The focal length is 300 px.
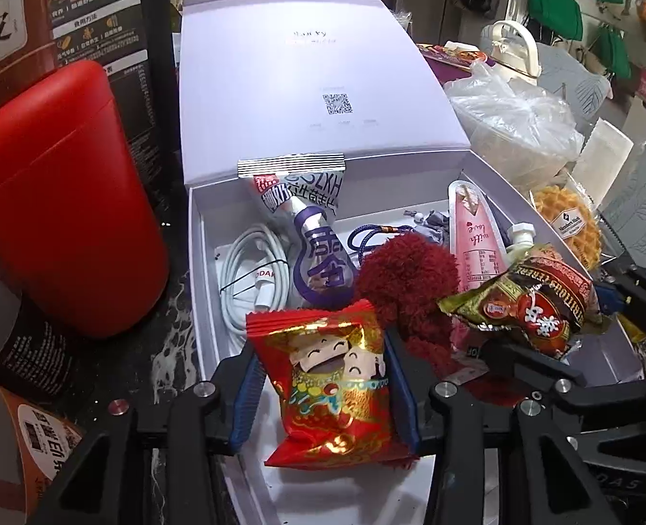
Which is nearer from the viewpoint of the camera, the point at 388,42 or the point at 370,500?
the point at 370,500

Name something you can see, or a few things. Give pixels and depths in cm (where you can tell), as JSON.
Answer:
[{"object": "pink pouch", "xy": [475, 238], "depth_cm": 16.2}, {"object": "red-and-olive cereal packet", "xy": [526, 306], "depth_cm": 10.4}, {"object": "open white box", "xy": [200, 238]}, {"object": "black bag", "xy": [101, 16]}, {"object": "purple-and-silver packet", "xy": [318, 248], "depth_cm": 14.7}, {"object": "red canister", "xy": [63, 229]}]

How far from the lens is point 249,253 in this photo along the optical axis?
0.633 ft

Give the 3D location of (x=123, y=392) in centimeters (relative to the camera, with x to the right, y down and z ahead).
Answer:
(-11.9, 7.8, 13.5)

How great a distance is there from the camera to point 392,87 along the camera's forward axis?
0.679 feet

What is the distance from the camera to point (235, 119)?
0.175m

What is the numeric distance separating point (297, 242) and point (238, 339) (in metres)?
0.064

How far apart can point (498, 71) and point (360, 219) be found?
1.114ft

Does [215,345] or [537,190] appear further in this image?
[537,190]

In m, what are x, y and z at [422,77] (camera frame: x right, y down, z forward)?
(0.089, -0.165, 0.218)

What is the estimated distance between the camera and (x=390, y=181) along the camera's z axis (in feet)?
0.697

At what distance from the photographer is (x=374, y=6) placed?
0.231 meters

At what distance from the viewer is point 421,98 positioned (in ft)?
0.695

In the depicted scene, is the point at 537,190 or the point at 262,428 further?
the point at 537,190

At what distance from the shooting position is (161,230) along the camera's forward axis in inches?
8.57

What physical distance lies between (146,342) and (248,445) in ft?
0.300

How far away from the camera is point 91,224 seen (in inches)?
4.29

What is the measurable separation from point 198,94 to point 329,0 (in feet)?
0.620
